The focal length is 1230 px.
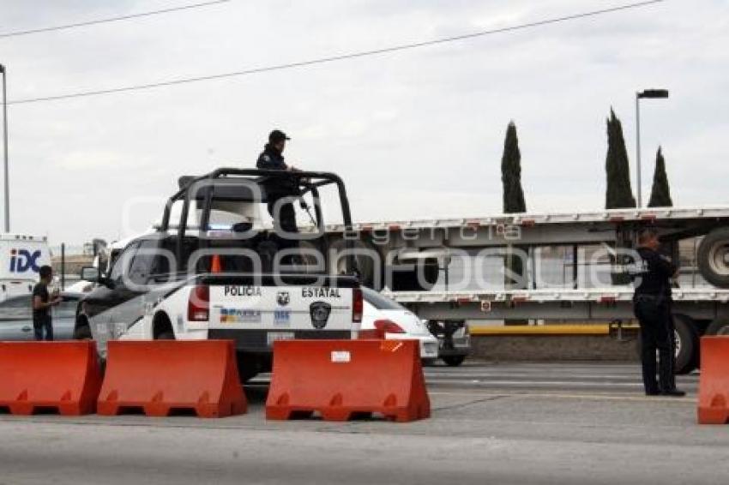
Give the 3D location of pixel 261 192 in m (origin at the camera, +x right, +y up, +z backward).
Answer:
(-1.24, 0.60, -14.78)

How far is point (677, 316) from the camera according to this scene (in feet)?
65.8

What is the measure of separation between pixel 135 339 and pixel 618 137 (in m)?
34.4

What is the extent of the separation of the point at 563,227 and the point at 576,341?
4607 millimetres

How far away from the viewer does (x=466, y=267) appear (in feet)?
78.2

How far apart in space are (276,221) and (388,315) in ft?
12.1

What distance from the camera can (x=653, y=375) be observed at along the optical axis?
13.5 meters

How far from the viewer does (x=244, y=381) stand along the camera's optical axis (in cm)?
1600

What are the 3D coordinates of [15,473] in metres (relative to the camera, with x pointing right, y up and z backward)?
(-2.70, -1.78, -9.53)

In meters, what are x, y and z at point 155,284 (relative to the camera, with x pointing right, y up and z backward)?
(-2.42, -0.49, -14.32)

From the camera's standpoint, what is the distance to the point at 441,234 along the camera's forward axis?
2389cm

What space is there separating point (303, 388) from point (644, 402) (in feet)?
12.0

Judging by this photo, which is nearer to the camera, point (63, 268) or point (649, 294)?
point (649, 294)

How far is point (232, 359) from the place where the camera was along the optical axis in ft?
41.5

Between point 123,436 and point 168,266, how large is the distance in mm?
3539

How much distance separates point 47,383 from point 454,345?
1186 centimetres

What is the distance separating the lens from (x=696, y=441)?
1027 cm

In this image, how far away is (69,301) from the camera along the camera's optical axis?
22.1 m

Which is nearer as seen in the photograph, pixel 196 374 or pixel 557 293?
pixel 196 374

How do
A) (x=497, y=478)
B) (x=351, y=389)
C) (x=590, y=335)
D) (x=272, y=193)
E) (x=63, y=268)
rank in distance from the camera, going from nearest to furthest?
(x=497, y=478) → (x=351, y=389) → (x=272, y=193) → (x=590, y=335) → (x=63, y=268)

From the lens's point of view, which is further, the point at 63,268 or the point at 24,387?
the point at 63,268

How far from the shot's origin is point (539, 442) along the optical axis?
10.5m

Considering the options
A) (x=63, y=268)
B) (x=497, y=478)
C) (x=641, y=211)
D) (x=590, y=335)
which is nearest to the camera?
(x=497, y=478)
